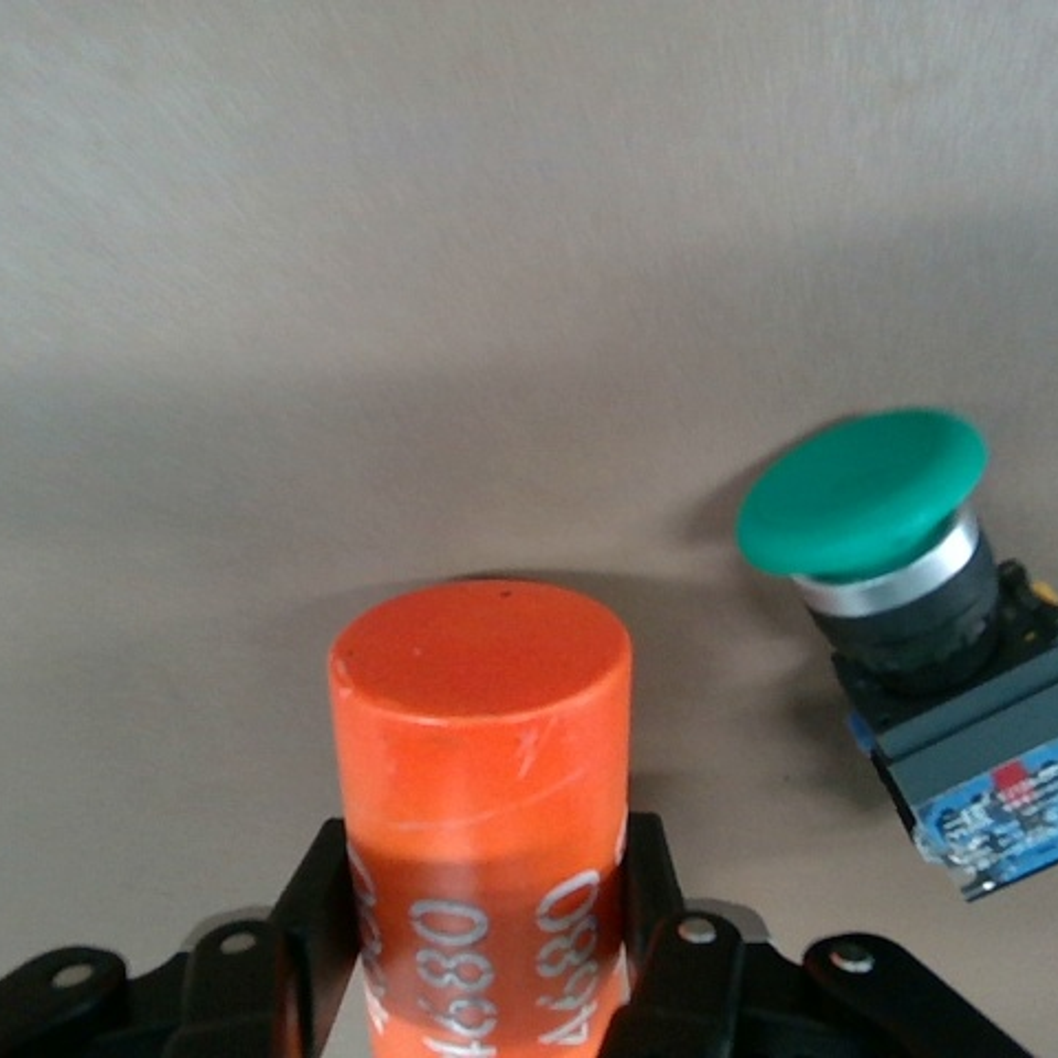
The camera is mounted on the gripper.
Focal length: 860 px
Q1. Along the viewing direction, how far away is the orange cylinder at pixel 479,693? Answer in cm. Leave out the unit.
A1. 12.1

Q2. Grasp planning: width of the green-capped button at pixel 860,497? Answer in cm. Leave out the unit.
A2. 3.9

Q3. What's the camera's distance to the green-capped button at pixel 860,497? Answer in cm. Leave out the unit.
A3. 13.0

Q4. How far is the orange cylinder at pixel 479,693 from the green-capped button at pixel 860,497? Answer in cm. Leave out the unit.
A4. 6.4

